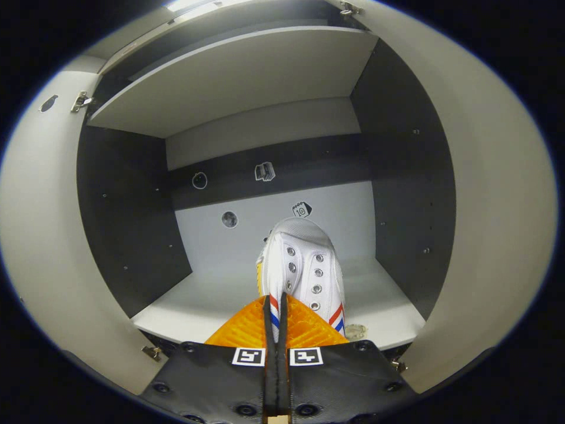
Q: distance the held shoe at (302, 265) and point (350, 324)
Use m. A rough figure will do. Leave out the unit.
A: 0.17
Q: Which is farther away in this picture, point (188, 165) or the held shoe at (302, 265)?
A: point (188, 165)
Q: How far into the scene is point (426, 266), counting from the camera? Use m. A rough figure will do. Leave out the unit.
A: 0.18
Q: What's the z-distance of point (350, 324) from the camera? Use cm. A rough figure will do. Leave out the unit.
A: 21
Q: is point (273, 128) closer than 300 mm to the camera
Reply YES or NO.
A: NO
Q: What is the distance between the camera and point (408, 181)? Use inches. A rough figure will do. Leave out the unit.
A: 8
